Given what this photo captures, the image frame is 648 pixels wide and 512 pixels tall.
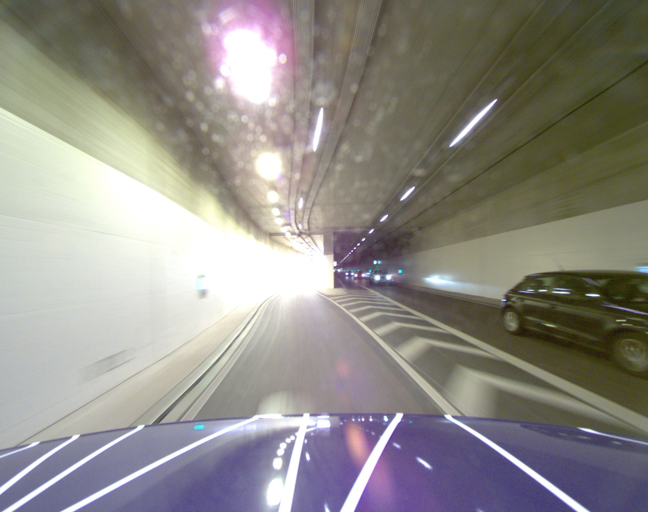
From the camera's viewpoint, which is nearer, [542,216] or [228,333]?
[228,333]

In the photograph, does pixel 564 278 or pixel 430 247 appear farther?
pixel 430 247

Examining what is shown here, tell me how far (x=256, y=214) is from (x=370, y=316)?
363 inches

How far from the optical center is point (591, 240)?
8.58 m

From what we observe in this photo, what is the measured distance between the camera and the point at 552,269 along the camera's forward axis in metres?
9.98

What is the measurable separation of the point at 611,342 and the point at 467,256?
12389 mm

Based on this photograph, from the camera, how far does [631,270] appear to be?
7.44 m

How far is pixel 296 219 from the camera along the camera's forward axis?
18.2 metres

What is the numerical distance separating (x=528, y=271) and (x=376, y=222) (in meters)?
8.80

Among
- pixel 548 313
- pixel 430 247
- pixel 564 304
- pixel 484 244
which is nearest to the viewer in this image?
pixel 548 313

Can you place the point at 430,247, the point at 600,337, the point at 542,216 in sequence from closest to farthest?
the point at 600,337 → the point at 542,216 → the point at 430,247

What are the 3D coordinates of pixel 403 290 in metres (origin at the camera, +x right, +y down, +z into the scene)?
(6.85, 3.11, 24.35)

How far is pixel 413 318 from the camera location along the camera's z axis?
10380 millimetres

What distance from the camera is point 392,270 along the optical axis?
36113 mm

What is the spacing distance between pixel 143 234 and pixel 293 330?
4.84m

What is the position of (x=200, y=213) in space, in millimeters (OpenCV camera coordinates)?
(-3314, -1131, 7249)

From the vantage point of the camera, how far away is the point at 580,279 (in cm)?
887

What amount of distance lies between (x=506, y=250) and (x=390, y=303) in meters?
5.88

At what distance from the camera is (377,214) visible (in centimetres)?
1619

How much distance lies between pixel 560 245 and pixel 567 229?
545 mm

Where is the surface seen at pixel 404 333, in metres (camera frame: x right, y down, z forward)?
(2.28, 2.23, 7.88)

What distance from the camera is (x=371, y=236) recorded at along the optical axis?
2577cm

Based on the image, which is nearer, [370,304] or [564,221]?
[564,221]
